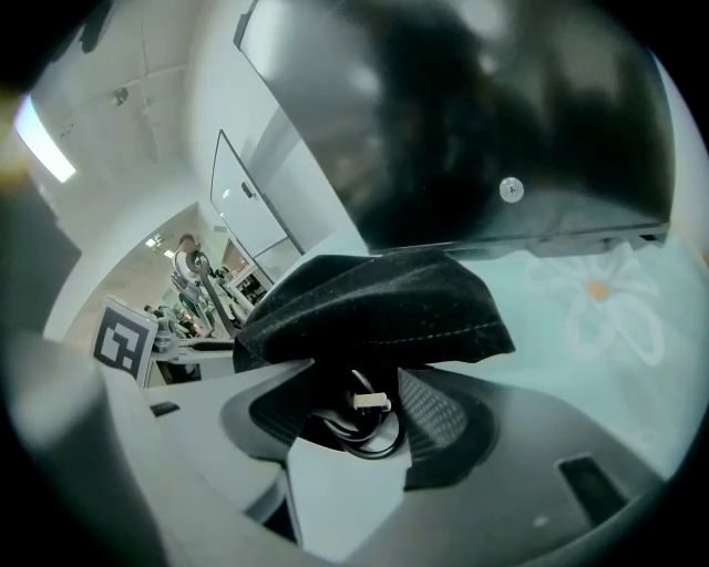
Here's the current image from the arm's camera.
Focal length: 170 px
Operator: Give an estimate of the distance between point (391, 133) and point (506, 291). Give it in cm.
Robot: 18.4 cm.
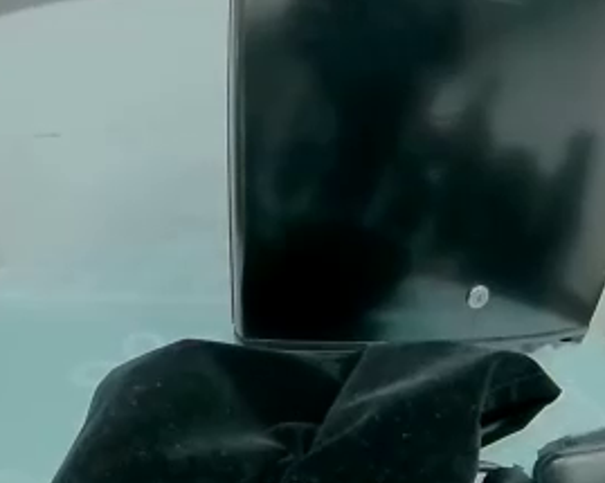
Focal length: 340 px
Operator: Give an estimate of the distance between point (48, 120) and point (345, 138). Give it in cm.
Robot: 84.1 cm.
